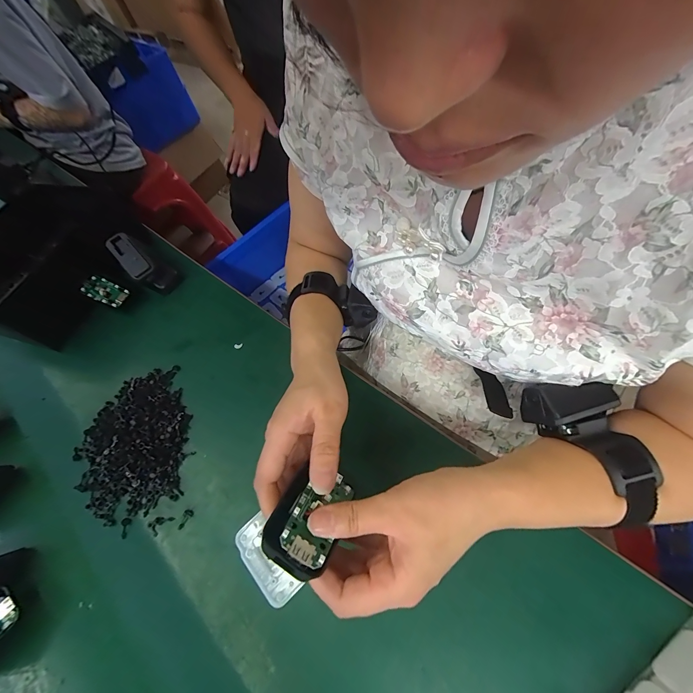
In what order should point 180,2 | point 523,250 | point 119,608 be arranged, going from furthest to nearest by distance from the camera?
point 180,2, point 119,608, point 523,250

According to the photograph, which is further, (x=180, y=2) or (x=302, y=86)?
(x=180, y=2)

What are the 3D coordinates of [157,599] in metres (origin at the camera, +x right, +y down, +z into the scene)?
(-0.173, 0.232, 0.286)

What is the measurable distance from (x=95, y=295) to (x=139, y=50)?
1.076 m

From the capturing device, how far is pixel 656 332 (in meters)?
0.159

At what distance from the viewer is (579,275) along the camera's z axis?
16.8 cm

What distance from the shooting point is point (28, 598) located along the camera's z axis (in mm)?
275

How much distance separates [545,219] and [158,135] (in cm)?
132.3

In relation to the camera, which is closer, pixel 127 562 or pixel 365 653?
pixel 365 653

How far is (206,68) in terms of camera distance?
68.6 cm

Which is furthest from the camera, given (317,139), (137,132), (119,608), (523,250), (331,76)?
(137,132)

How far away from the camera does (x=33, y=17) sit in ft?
2.087

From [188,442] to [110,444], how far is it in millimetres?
82

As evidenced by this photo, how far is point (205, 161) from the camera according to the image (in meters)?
1.421

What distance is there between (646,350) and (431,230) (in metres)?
0.136

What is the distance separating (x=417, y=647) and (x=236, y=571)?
0.507 ft

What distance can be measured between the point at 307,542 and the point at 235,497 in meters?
0.151

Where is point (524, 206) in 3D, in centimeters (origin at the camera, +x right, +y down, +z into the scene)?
(9.2, -7.2, 16.1)

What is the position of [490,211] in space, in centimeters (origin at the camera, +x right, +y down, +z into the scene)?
(7.7, -7.3, 16.8)

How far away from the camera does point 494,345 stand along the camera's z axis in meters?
0.220

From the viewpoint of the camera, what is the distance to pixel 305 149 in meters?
0.232

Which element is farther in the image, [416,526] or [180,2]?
[180,2]

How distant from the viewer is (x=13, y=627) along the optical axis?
26.0 cm
